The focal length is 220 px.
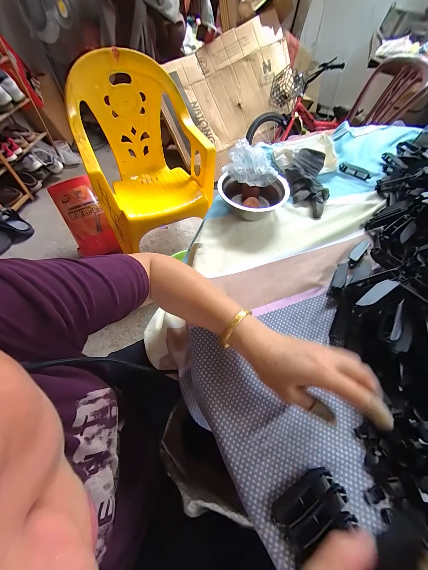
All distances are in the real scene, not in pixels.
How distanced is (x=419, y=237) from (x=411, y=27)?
210.6 centimetres

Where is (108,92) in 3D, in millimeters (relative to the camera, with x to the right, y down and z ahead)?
(-496, -908, 1017)

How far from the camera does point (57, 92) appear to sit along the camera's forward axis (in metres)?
1.966

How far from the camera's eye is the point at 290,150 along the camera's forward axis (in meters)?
0.497

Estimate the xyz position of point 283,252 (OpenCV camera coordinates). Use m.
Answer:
(0.126, -0.060, 0.392)

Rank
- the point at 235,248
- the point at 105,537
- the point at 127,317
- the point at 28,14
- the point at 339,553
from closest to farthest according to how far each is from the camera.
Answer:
the point at 339,553, the point at 105,537, the point at 235,248, the point at 127,317, the point at 28,14

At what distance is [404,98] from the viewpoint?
1.138 meters

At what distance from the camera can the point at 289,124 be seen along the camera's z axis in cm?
184.3

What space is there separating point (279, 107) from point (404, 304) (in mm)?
2215

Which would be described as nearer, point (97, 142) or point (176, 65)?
point (176, 65)

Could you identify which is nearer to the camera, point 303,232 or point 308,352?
point 308,352

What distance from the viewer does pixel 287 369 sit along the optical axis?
21.3 cm

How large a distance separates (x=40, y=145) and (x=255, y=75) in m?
1.959

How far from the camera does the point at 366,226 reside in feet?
1.446

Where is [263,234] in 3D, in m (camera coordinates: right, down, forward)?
(0.096, -0.099, 0.420)

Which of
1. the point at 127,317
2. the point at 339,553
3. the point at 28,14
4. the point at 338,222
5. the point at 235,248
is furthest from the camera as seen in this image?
the point at 28,14

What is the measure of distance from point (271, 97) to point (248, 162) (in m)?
1.940

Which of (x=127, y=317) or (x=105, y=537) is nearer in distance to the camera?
(x=105, y=537)

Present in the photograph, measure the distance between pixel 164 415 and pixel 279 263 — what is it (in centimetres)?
41.0

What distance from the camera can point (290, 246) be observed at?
40.1 cm

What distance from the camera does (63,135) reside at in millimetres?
2004

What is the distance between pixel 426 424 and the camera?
0.233m

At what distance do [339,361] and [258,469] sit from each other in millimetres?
153
